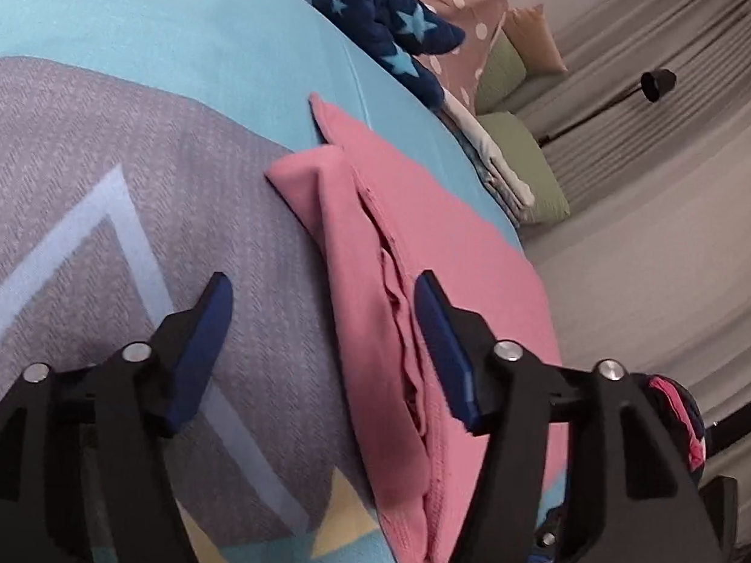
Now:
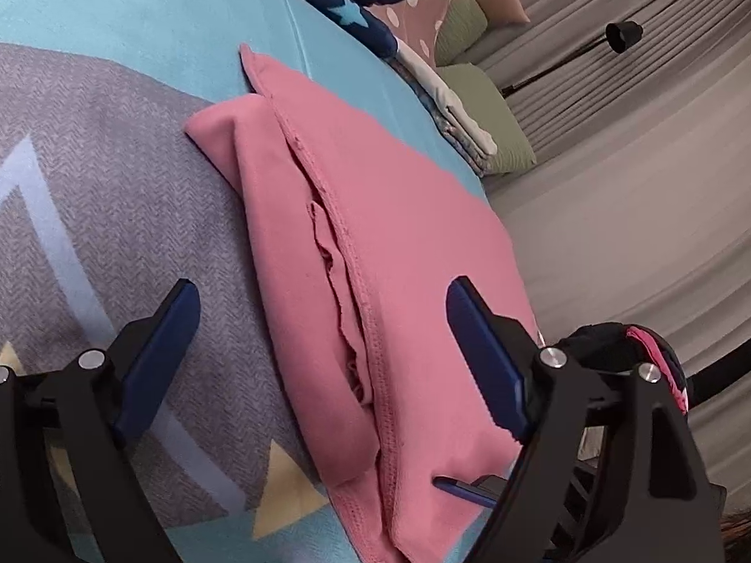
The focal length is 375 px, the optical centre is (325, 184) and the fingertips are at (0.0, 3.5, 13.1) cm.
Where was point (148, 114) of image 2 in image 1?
[232, 156]
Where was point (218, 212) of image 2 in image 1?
[296, 254]
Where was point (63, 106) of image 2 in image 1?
[153, 141]
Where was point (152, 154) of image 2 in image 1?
[236, 197]
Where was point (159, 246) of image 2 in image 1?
[242, 284]
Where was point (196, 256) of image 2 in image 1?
[276, 294]
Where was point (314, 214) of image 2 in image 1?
[383, 261]
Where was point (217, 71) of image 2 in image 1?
[291, 118]
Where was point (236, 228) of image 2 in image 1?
[312, 270]
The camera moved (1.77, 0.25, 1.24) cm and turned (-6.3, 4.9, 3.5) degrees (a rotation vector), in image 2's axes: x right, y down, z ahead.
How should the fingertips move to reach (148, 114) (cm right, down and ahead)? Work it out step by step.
In image 1: (232, 156)
Lens distortion: too large to triangulate
Depth ≈ 13.8 cm
Right of the camera ≈ -7.2 cm
Down from the camera ≈ -2.9 cm
From the fingertips = (right, down, depth) − fingertips = (-7.2, -2.9, 13.8) − (0.0, 3.5, 13.1) = (-7.2, -6.4, 0.7) cm
Between the fingers? no
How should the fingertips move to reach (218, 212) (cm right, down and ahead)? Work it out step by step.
In image 1: (296, 254)
Lens distortion: small
Corrected for the turn = (296, 254) rotated by (6.3, -4.9, -3.5) degrees = (267, 215)
Disparity in x = 267 − 218 = 49 px
Pixels from centre = 267 − 325 = -58 px
Depth = (focal length × move right − pixels from centre × move ahead) ÷ disparity = (375 × 1.77 − (-58) × 1.24) ÷ 49 = (663.75 − (-71.92)) ÷ 49 = 735.67 ÷ 49 = 15.0 cm
Right of the camera = (x − centre x) × depth ÷ focal length = (218 − 325) × 15.0 ÷ 375 = -4.3 cm
Down from the camera = (y − centre y) × depth ÷ focal length = (212 − 184) × 15.0 ÷ 375 = 1.1 cm
From the fingertips = (right, down, depth) − fingertips = (-4.3, 1.1, 15.0) − (0.0, 3.5, 13.1) = (-4.3, -2.4, 1.9) cm
Between the fingers? no
